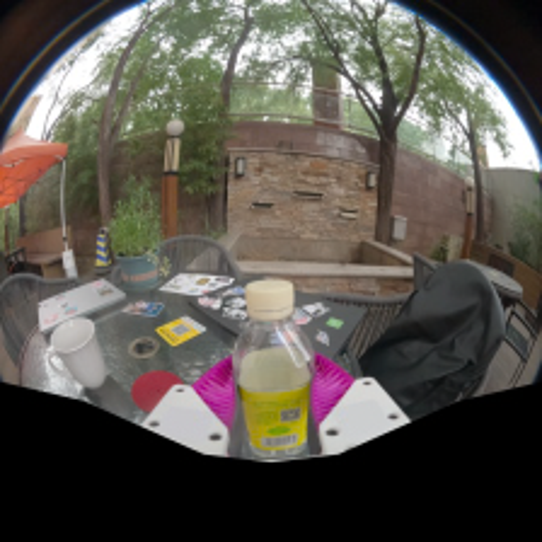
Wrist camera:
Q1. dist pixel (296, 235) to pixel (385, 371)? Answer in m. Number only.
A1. 3.00

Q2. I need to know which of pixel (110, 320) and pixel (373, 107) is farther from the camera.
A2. pixel (373, 107)

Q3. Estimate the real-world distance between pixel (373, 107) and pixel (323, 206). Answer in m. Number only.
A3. 2.16

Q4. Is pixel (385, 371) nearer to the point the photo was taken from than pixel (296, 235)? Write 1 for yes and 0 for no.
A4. 1

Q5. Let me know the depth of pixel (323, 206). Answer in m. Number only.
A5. 3.16

